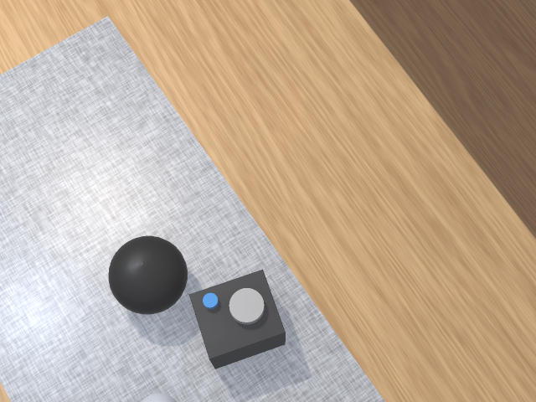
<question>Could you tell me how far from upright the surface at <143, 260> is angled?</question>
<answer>Around 83°</answer>
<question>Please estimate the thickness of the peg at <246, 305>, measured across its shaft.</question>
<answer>Around 30 millimetres</answer>
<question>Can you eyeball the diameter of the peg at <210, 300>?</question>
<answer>Around 13 millimetres</answer>
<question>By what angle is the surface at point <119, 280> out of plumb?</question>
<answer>Around 47°</answer>
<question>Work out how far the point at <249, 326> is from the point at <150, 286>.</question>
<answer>Around 93 millimetres</answer>
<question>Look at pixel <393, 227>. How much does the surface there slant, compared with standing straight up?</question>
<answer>Around 90°</answer>
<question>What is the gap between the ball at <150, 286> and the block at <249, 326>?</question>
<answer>Around 11 millimetres</answer>
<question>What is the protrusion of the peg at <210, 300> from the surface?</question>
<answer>Around 7 millimetres</answer>
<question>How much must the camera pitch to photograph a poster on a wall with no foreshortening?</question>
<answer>Around 68°</answer>
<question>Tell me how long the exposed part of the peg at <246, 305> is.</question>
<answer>Around 9 millimetres</answer>
